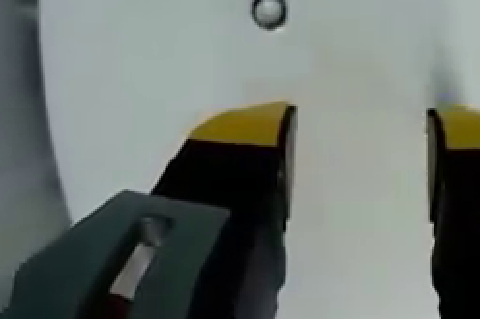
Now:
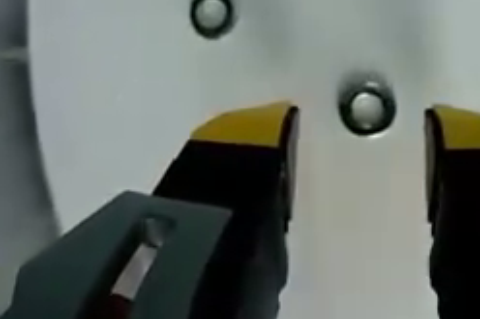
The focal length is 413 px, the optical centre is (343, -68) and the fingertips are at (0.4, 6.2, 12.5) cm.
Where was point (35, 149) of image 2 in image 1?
[40, 102]
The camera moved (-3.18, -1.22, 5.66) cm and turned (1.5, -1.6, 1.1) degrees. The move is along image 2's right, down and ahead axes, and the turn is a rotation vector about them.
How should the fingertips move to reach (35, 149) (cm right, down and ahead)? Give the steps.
In image 1: (40, 102)
Lens distortion: too large to triangulate
Depth ~ 13.3 cm
Right of the camera ~ -14.5 cm
Down from the camera ~ 10.3 cm
Offset = (right, down, depth) - fingertips = (-14.5, 10.3, 13.3) - (0.4, 6.2, 12.5) = (-14.9, 4.1, 0.8) cm
If I closed now, would that point be between the fingertips? no
